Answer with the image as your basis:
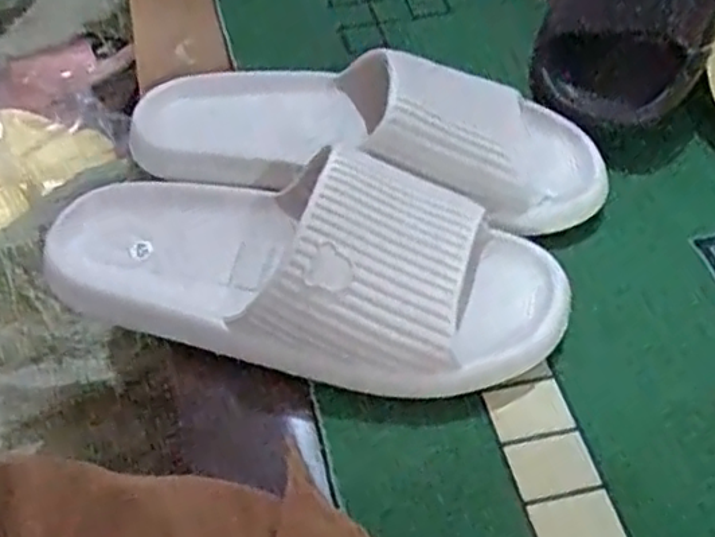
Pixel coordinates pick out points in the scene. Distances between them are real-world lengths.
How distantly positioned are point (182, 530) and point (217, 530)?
13 millimetres

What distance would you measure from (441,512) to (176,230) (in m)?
0.215

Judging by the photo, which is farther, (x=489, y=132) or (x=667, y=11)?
(x=667, y=11)

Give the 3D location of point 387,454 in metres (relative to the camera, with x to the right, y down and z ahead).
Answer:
(0.015, 0.090, 0.410)

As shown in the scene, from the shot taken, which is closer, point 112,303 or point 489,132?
point 112,303

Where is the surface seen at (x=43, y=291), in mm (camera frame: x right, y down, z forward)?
(-226, 16, 596)

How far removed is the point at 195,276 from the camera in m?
0.459

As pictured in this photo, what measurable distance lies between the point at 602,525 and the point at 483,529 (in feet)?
0.178

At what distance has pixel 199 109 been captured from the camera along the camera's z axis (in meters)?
0.551

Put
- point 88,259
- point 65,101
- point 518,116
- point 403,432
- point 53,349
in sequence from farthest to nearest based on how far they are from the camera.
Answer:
point 65,101
point 53,349
point 518,116
point 88,259
point 403,432

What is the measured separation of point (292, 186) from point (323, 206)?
67 mm

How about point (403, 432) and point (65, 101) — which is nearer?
point (403, 432)

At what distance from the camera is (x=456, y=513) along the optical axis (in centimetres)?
39.0

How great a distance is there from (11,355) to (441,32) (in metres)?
0.415

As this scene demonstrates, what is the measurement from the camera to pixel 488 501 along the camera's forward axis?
0.394 meters

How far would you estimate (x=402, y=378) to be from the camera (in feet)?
1.378

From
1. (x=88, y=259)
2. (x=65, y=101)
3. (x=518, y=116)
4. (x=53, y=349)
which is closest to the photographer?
(x=88, y=259)

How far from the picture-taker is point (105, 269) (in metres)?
0.466

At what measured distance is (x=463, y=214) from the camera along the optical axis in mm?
440

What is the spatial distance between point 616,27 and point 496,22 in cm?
16.4

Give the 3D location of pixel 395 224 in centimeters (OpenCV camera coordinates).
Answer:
(1.9, -2.2, 42.7)

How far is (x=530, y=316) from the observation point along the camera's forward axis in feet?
1.434

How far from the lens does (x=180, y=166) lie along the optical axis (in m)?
0.509
